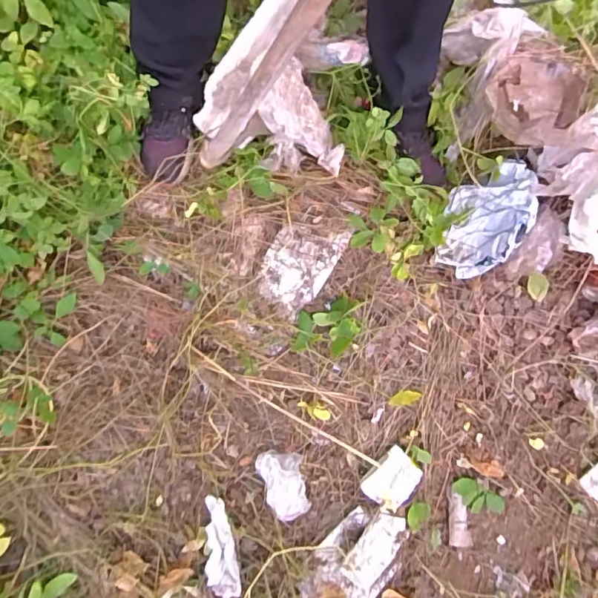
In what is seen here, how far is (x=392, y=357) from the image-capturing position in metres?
0.906

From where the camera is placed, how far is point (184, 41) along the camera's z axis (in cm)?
77.5

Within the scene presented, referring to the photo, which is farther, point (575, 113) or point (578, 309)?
point (578, 309)

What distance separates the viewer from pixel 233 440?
893mm

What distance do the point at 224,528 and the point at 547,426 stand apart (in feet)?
2.020

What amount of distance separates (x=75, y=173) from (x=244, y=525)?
673 millimetres

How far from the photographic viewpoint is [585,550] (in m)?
0.859

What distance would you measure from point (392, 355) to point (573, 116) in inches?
19.40

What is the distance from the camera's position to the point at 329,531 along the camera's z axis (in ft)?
2.824

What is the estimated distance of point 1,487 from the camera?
0.840m

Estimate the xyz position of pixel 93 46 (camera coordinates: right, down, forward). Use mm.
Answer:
(-375, -460, 872)

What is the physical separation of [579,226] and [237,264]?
568 millimetres

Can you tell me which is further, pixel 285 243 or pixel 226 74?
pixel 285 243

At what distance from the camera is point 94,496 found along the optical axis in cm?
87.4

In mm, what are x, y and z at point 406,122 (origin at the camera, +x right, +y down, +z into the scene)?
(197, -321, 872)

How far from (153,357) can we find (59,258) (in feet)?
0.807

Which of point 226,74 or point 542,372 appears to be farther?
point 542,372

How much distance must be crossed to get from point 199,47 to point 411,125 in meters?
0.393

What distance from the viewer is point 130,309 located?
92.0 centimetres

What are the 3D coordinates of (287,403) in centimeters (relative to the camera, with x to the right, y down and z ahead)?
(-2.1, 19.6, 89.3)

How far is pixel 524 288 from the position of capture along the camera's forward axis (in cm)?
88.0
